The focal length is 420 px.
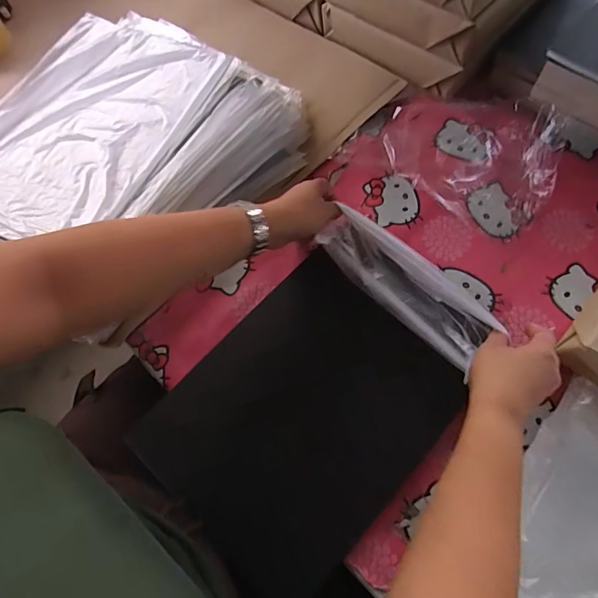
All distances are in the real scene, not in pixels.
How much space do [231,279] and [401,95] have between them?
39.0 centimetres

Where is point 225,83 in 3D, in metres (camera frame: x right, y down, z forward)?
(-0.104, -0.302, 0.583)

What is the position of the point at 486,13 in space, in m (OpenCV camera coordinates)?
(0.245, -0.373, 0.542)

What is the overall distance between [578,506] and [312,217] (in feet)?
1.284

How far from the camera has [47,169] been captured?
54.8 centimetres

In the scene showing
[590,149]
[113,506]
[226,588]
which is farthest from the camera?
[590,149]

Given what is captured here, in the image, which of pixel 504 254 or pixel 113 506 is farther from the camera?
pixel 504 254

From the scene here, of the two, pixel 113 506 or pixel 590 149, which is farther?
pixel 590 149

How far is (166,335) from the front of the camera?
1.706 ft

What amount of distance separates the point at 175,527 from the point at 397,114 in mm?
604

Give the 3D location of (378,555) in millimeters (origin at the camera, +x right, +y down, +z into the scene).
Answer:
(79, 254, 412)

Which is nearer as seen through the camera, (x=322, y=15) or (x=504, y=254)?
(x=504, y=254)

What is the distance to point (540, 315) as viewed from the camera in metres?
0.497

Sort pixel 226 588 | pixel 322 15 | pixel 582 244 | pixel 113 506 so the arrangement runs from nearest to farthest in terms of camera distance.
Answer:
pixel 113 506, pixel 226 588, pixel 582 244, pixel 322 15

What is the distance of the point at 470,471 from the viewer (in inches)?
12.75

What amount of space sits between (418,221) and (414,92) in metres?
0.227

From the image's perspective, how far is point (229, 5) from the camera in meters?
0.771

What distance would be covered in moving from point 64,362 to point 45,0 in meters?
0.899

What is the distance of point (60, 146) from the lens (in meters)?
0.560

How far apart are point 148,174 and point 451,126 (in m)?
0.438

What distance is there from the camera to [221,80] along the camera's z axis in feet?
1.917

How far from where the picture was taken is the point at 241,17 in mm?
765

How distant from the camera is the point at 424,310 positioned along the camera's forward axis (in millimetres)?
475
